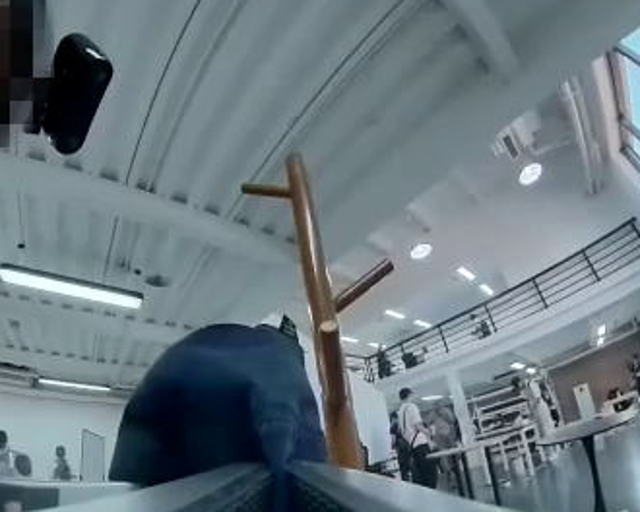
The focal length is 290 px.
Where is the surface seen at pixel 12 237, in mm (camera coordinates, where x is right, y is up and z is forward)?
(-2472, 314, 1696)

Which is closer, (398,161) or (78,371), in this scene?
(398,161)

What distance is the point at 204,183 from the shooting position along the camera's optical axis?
1905mm

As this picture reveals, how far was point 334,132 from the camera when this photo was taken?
1818 millimetres

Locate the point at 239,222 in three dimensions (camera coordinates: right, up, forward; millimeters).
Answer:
(-612, 275, 2243)

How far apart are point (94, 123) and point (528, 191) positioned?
742.2 cm

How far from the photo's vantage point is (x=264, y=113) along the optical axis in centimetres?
163.6

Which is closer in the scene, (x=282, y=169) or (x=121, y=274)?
(x=282, y=169)

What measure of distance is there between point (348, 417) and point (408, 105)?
74.73 inches

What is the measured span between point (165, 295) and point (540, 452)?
6.54 meters

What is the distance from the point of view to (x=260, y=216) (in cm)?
224.1

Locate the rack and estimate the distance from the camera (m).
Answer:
(317, 305), 0.337 m

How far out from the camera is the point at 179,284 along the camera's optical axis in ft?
8.84

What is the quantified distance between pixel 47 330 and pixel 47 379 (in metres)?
1.38

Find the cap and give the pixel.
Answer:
(222, 402)

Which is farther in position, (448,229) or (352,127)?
(448,229)

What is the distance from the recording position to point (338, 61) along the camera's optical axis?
1.48 meters

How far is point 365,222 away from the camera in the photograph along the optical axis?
6.939 feet

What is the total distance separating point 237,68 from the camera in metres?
1.41
